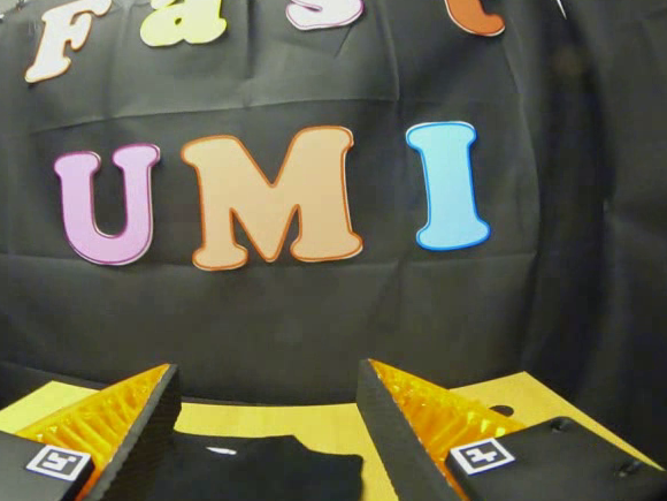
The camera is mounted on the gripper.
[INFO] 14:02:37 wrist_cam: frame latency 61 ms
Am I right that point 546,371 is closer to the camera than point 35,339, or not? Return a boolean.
False

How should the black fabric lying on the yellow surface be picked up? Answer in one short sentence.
Pinch a raised fold or edge of the fabric gently and lift it slowly.

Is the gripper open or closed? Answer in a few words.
It is open.

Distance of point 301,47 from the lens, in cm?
75.7 cm

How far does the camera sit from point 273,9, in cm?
74.2 cm

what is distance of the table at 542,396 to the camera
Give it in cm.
71.4 cm

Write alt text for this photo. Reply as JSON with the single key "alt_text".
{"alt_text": "Colourful cut-out letters on a black cloth backdrop, seen above a gripper's two fingers and a yellow surface with black fabric on it."}

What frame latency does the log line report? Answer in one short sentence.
The log reports a frame latency of 61 ms.

